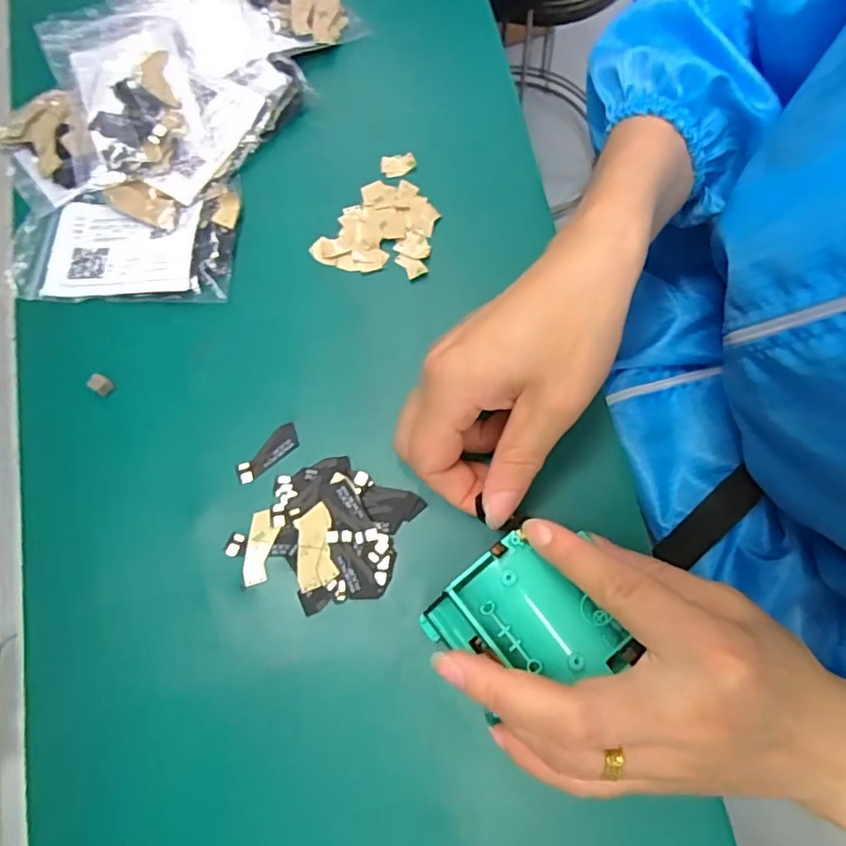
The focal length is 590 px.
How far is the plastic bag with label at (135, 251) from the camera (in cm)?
31.9
